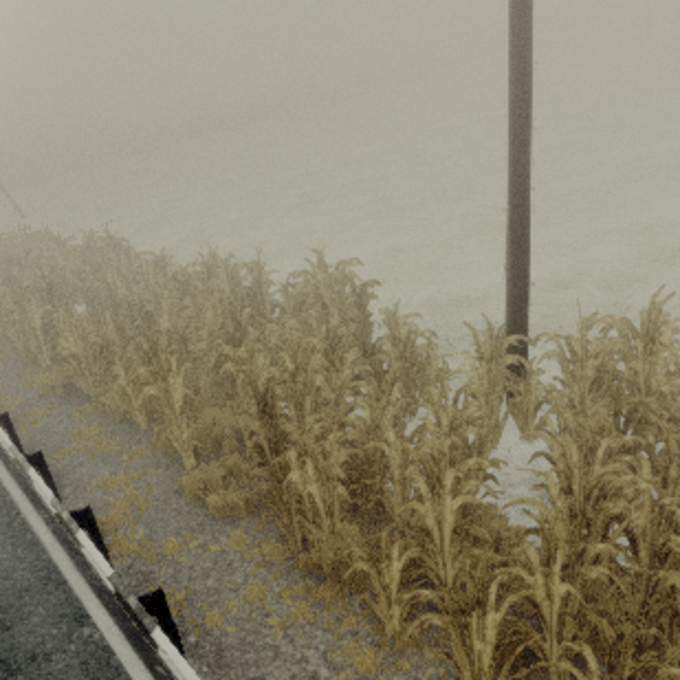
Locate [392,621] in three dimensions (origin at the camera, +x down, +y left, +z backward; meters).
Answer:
(2.57, -0.46, -6.35)

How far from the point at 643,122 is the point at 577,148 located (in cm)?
367

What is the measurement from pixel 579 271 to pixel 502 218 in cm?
574

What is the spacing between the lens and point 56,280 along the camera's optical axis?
1635 cm

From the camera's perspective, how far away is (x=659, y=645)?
6.13 metres

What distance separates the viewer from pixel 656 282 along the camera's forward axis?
14.9 metres

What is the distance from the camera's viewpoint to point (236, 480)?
370 inches

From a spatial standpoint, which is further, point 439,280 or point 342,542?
point 439,280

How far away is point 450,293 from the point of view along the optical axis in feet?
53.9

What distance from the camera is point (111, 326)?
12999 mm

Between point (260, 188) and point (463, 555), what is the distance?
1255 inches

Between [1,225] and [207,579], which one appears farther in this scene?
[1,225]

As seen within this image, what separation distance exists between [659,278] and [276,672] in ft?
38.7

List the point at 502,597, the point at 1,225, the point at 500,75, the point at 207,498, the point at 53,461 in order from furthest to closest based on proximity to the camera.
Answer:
the point at 500,75 → the point at 1,225 → the point at 53,461 → the point at 207,498 → the point at 502,597

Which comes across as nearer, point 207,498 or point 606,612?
point 606,612

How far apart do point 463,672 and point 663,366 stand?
503 cm

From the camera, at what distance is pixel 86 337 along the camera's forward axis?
1278 cm

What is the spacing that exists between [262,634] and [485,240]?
48.8 ft

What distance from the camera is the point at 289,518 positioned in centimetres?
766

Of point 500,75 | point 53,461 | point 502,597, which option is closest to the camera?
point 502,597
